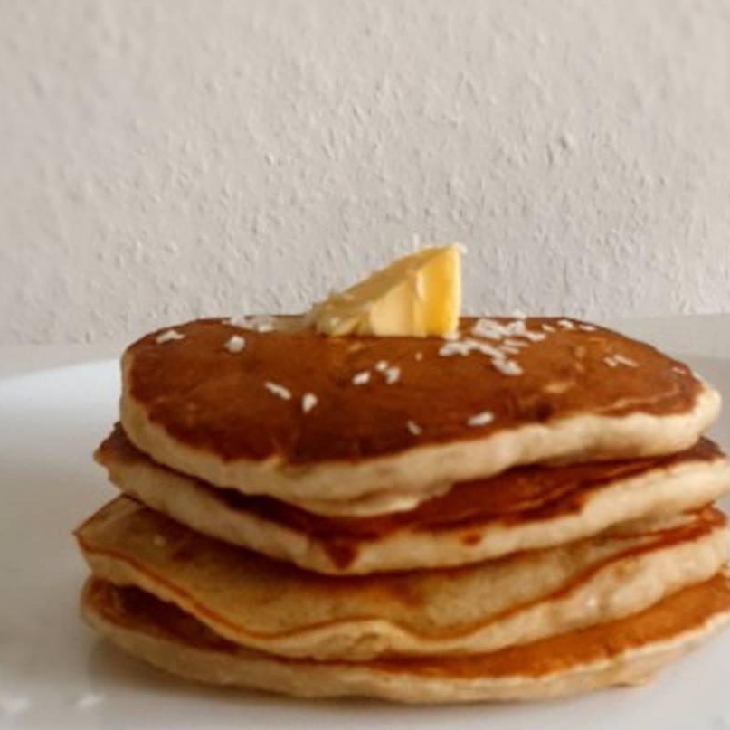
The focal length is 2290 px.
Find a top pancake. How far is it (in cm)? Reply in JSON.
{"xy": [402, 407], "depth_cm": 37.2}
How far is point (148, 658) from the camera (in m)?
0.382
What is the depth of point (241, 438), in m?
0.369
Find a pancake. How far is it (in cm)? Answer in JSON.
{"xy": [421, 676], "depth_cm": 36.9}
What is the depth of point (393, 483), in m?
0.361
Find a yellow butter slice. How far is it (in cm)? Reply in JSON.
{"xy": [398, 299], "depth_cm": 41.1}
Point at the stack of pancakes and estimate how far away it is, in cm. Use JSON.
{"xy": [412, 510], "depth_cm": 36.7}
